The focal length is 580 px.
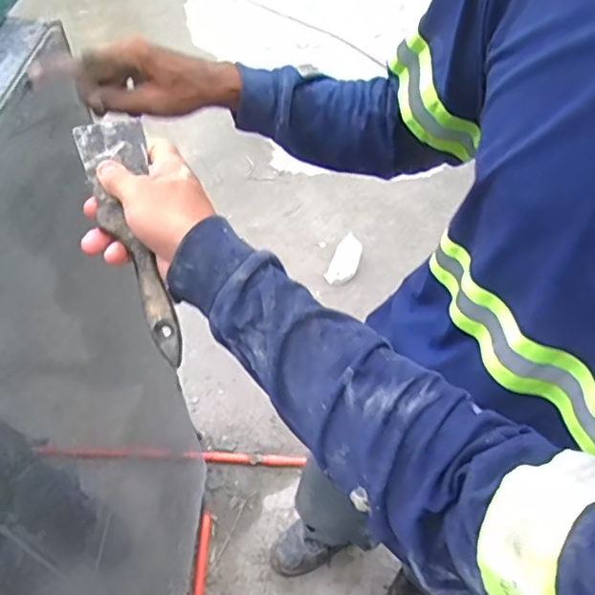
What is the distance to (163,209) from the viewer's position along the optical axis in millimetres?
388

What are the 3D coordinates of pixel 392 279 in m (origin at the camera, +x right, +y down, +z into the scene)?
(0.314, -0.058, 1.907)

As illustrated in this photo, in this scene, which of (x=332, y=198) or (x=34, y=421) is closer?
(x=34, y=421)

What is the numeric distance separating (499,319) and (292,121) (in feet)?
0.949

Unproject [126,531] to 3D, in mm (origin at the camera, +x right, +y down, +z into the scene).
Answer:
(-397, 544, 1344)

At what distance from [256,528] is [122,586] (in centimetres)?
32.1

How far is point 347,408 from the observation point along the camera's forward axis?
359 millimetres

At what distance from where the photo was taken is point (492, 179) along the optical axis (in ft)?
1.338

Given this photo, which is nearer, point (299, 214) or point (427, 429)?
point (427, 429)

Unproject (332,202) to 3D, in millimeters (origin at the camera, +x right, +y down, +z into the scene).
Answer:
(123, -336, 2040)

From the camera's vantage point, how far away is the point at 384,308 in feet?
2.144

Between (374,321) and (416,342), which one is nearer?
(416,342)

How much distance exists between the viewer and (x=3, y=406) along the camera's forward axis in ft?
5.125

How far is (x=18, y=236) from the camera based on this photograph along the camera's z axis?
1.521 m

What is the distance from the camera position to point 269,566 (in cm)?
132.4

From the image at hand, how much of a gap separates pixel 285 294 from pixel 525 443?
169 millimetres

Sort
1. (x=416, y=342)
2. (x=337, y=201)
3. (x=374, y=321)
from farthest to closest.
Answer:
(x=337, y=201), (x=374, y=321), (x=416, y=342)

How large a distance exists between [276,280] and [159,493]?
1178 millimetres

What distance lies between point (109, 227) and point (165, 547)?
3.775 feet

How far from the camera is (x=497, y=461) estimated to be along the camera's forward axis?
318 mm

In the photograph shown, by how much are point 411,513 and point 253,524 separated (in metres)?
1.149

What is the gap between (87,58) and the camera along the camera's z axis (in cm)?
50.2

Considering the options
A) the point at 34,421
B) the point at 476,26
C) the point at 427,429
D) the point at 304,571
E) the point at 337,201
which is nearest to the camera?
the point at 427,429
